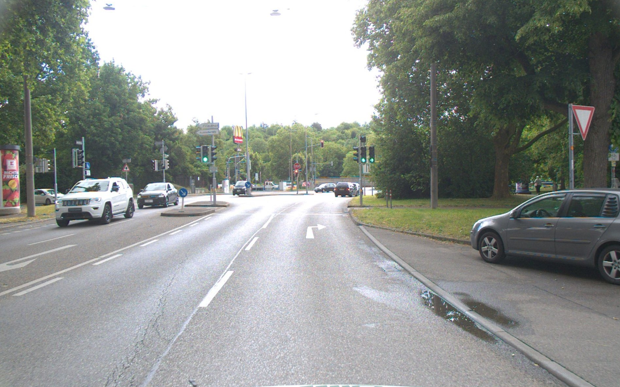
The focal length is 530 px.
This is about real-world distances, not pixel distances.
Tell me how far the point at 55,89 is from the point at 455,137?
2965cm

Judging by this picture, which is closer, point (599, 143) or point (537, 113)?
point (599, 143)

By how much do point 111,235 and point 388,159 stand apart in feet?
90.7

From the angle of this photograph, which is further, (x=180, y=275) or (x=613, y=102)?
(x=613, y=102)

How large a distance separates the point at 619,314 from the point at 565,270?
123 inches

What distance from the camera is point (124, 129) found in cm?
5913

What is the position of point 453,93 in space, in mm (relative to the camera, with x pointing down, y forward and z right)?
(-5013, 27569, 7505)

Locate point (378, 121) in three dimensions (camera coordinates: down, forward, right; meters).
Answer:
(-4.78, 36.80, 4.77)

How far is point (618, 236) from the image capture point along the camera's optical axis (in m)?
8.36

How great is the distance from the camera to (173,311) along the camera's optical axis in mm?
6716

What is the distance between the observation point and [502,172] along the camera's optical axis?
3400 centimetres

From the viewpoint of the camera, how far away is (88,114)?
57386 mm

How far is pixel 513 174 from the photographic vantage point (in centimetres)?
3871

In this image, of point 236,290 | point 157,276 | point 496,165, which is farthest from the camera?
point 496,165

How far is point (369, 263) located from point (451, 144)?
2687 centimetres

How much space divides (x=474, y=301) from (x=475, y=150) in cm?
3850

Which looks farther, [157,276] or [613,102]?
[613,102]

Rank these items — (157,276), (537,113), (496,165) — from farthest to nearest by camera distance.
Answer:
1. (496,165)
2. (537,113)
3. (157,276)

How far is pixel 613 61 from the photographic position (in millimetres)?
16603

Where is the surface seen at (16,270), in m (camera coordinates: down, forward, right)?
(1.37, 9.93, -5.48)

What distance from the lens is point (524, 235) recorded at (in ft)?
31.8

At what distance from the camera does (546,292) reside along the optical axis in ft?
25.6

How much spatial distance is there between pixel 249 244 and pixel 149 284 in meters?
5.74
